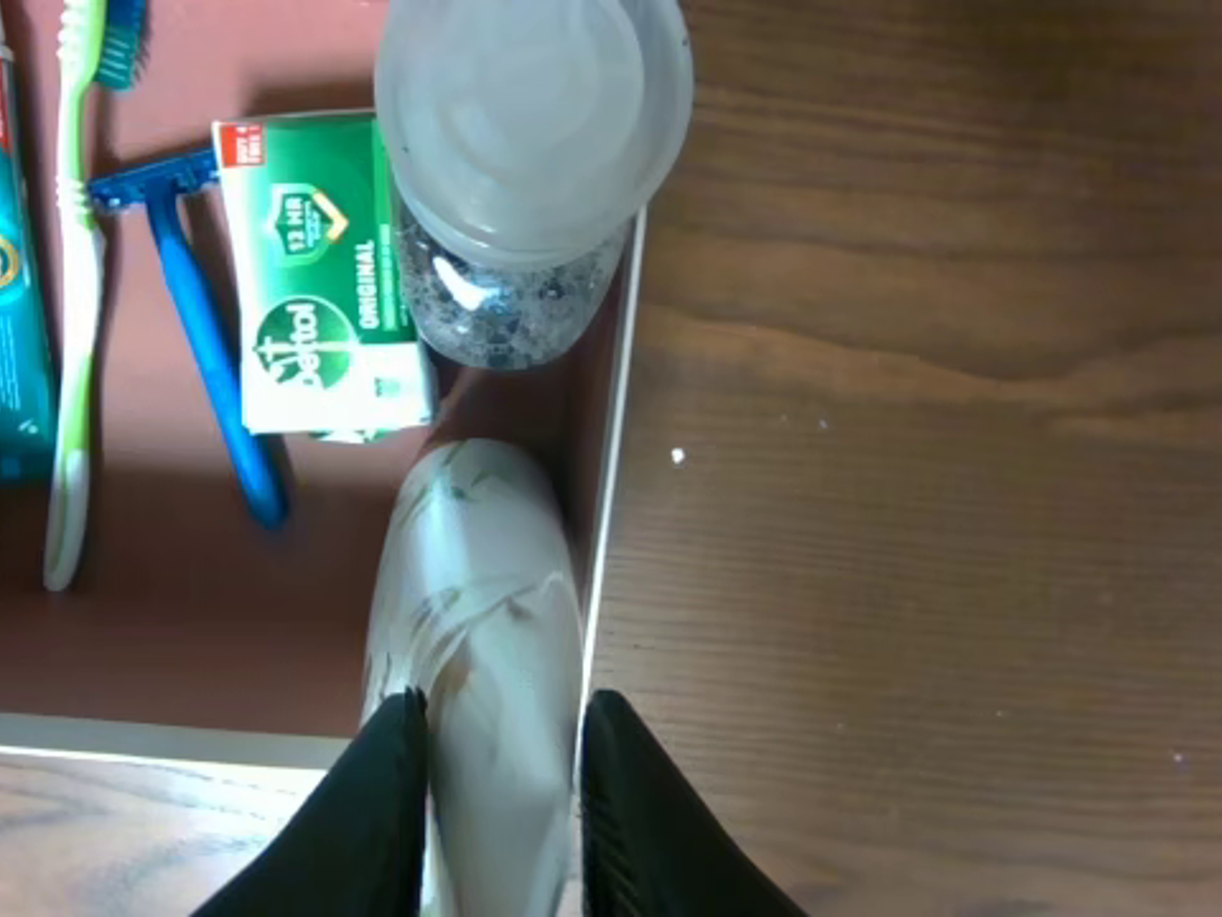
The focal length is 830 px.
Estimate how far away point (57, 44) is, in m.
0.236
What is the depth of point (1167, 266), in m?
0.259
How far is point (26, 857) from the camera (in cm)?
30.3
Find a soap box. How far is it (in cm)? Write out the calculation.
Location: (334, 355)
Endpoints: (309, 116), (341, 428)
Size in pixels = √((341 − 309)² + (428 − 116)²) = 314 px
Physical size ≈ 8.5 cm
Distance = focal length × physical size ÷ size in pixels = 830 × 8.5 ÷ 314 = 22.5 cm
